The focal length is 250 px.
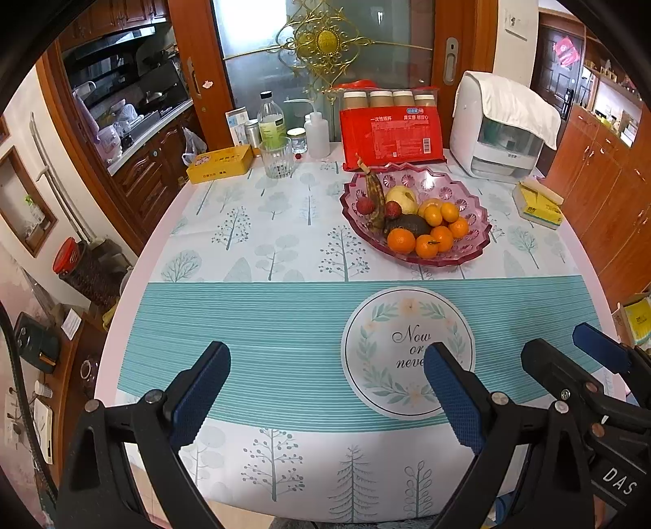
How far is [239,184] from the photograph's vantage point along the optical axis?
597mm

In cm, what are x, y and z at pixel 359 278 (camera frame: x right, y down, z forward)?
(5.7, 0.4, 40.8)

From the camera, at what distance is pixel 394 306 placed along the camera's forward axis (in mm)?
375

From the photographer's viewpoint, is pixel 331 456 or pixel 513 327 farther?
pixel 513 327

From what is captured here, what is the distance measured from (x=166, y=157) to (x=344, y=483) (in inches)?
76.02

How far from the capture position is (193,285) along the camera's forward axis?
423 mm

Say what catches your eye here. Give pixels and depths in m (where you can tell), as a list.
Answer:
- white appliance [501,130]: 0.434 m
- pink glass fruit bowl [476,240]
- yellow box [537,204]
- dark banana [375,195]: 0.441 m
- yellow tin [220,163]: 0.596 m
- avocado [407,224]: 0.398 m

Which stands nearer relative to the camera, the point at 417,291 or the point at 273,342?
the point at 273,342

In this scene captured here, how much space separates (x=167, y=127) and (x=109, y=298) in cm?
121.9

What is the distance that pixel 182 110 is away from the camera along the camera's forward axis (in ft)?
4.58

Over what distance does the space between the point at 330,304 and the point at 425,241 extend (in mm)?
180

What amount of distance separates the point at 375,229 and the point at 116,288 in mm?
1571

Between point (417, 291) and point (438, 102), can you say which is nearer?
point (417, 291)

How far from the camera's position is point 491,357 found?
1.013ft

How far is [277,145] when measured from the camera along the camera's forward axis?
2.061ft

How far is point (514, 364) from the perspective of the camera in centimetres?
29.4

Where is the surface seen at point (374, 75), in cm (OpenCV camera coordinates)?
(14.5, -58.3, 54.2)

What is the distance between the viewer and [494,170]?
542mm
